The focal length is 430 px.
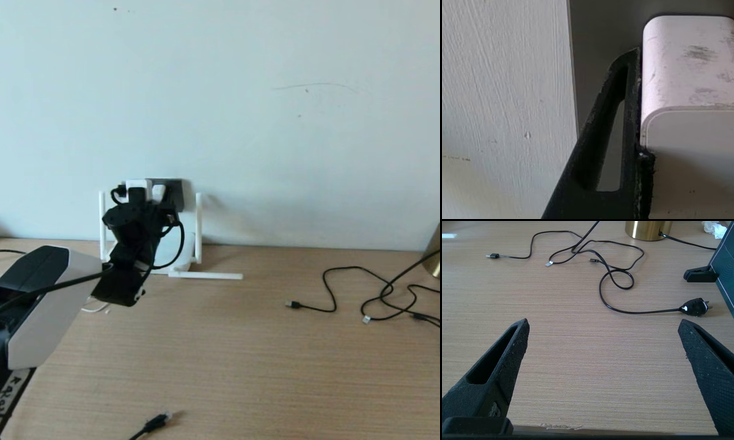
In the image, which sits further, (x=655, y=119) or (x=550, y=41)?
(x=550, y=41)

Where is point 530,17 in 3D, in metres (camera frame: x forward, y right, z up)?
(0.136, -0.018, 0.029)

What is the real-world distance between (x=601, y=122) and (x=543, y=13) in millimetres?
49

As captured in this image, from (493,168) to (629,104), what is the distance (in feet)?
0.28

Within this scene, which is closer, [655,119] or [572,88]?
[655,119]

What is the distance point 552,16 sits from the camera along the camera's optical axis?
0.14 meters

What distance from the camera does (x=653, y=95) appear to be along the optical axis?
0.09 m

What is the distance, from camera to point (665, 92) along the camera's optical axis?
0.09 metres

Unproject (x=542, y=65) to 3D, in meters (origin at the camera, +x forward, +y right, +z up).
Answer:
(0.145, -0.015, 0.015)

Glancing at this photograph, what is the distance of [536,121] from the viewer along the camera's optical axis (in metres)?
0.16

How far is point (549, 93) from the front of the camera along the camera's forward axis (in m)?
0.15

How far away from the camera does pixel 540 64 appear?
14.5cm

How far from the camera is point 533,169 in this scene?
0.563ft

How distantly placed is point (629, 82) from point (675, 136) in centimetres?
2.8

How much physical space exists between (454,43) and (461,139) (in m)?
0.04

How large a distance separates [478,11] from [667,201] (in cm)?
8.2

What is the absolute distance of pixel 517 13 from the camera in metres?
0.14

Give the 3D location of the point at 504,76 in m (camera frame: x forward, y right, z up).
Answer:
(0.149, -0.028, 0.011)

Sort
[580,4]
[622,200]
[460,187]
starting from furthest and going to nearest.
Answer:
1. [460,187]
2. [580,4]
3. [622,200]

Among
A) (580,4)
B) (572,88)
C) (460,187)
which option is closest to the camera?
(580,4)

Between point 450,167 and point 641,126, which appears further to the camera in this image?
point 450,167

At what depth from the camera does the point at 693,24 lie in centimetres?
11.5
